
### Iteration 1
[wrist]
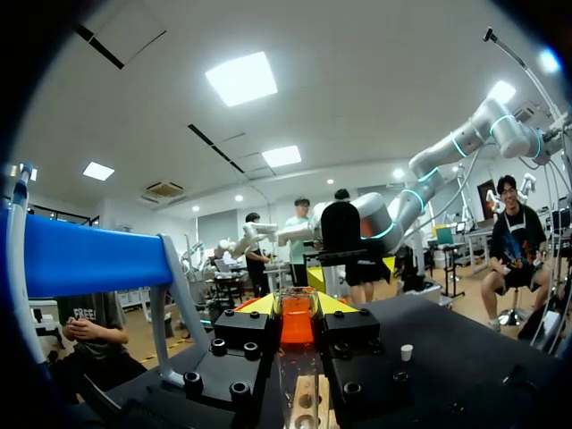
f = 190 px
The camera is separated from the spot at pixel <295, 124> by 2.36 m.

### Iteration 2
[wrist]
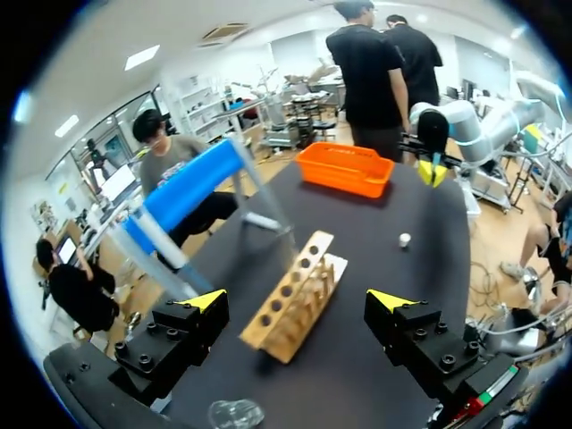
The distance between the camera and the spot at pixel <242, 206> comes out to 0.52 m.
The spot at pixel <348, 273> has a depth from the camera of 0.38 m.
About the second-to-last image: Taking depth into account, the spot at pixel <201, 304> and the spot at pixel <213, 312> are 0.32 m apart.
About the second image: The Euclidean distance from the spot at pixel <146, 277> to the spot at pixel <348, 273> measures 2.06 m.
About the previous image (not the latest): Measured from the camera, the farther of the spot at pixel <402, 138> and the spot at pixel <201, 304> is the spot at pixel <402, 138>.
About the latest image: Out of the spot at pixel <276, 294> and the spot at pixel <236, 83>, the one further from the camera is the spot at pixel <236, 83>.
